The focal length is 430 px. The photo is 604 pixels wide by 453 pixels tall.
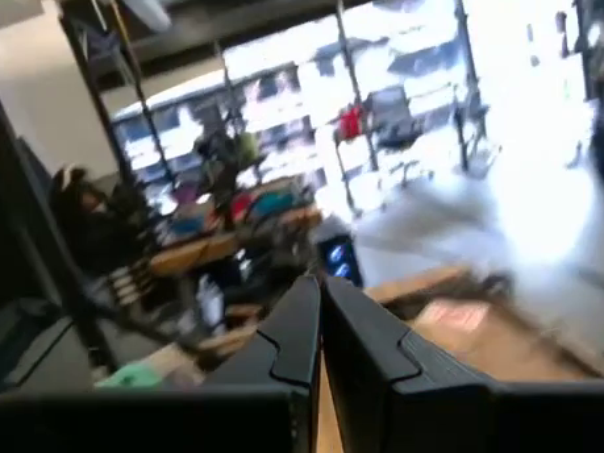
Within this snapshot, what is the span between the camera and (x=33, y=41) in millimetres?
3812

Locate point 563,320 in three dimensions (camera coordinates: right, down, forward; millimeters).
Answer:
(1269, 456, 2107)

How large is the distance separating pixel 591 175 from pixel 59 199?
13.501ft

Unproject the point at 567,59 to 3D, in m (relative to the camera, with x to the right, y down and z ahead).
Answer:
(2.598, -1.628, 4.254)

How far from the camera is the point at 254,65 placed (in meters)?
4.784

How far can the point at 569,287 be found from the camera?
2.353 metres

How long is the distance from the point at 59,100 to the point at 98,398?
465.5 centimetres

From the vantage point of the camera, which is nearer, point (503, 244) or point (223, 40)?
point (503, 244)

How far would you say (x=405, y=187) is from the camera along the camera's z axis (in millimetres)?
5057

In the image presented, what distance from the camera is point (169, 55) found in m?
4.669

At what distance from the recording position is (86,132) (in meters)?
3.974

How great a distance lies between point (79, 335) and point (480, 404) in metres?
0.845

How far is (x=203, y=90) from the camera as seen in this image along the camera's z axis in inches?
186.95

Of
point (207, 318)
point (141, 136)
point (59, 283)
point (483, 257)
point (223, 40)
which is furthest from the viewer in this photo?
point (223, 40)

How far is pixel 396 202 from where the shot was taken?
15.318 ft

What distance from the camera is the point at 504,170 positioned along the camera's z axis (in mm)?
4664

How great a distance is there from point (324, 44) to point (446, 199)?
2.191m

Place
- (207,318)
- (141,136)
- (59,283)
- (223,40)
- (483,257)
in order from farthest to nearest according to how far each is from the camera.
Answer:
(223,40) → (141,136) → (483,257) → (207,318) → (59,283)

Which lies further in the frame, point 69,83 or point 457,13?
point 457,13

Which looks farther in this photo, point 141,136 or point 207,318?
point 141,136

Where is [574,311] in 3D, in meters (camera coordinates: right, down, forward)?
(1.345, 0.420, 2.148)

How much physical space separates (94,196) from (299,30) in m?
3.572

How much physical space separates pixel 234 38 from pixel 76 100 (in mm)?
1818
